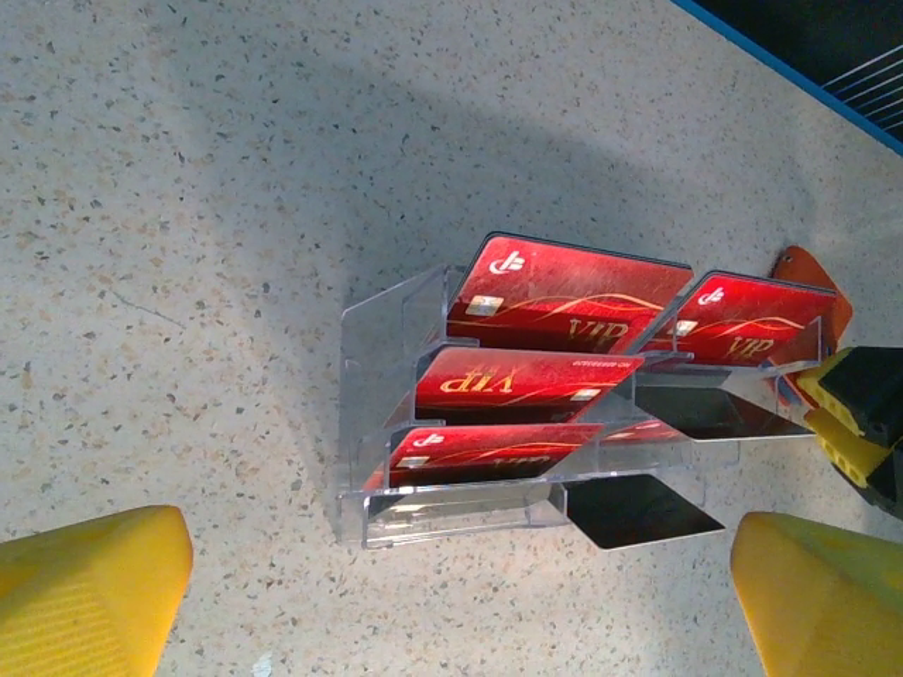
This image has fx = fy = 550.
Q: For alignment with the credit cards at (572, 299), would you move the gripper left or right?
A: right
